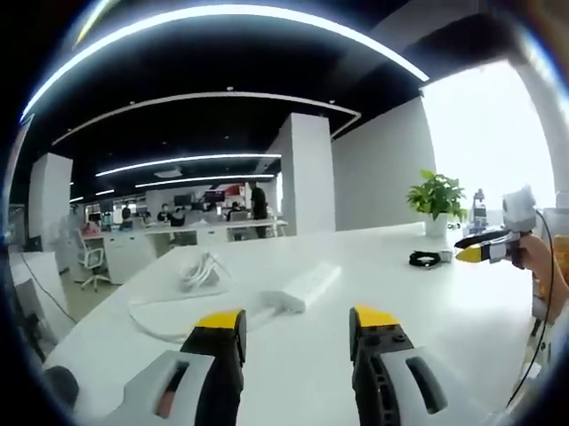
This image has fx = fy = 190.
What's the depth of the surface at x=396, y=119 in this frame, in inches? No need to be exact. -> I'd say 90 inches.
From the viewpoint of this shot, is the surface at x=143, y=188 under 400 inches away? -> Yes.
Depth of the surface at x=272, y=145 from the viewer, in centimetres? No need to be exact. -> 412 centimetres from the camera.
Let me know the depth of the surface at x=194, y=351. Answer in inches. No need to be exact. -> Around 2 inches.
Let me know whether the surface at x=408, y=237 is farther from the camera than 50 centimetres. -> Yes.
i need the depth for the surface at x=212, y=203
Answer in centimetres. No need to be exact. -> 462 centimetres, roughly.
